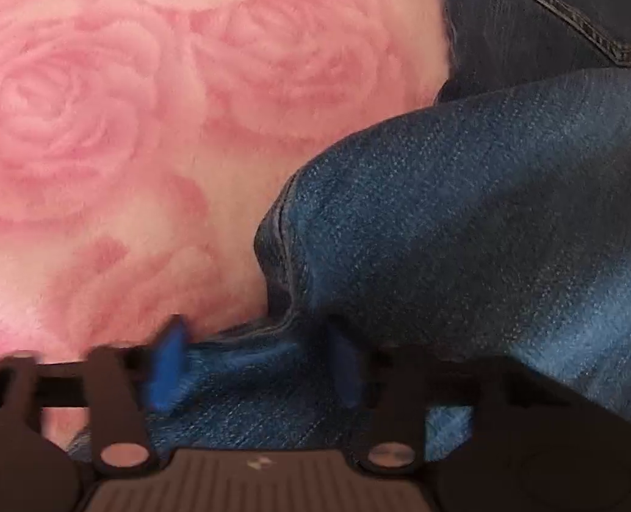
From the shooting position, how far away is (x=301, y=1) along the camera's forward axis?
18.3cm

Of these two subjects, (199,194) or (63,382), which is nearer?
(63,382)

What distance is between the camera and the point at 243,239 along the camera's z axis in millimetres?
164

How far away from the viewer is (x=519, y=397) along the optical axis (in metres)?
0.085

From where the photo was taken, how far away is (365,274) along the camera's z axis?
14.5 cm

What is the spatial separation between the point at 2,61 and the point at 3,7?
0.036 m

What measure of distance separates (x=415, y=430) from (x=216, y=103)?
0.144m

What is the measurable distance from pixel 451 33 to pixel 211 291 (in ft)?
0.548

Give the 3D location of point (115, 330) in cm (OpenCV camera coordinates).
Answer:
(-7.1, 2.7, 15.1)

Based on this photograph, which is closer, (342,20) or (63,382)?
(63,382)

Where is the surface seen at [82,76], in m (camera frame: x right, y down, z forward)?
(-0.096, -0.075, 0.161)

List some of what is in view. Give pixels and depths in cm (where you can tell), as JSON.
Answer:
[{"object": "jeans", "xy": [512, 216]}, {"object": "pink rose blanket", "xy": [24, 102], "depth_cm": 15.5}]

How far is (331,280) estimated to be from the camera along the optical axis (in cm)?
14.4

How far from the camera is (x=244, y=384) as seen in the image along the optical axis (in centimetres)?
14.3

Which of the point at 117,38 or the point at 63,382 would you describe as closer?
the point at 63,382

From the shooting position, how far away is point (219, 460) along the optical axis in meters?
0.061

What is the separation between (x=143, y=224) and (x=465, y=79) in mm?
155

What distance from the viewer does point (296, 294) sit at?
14.3cm
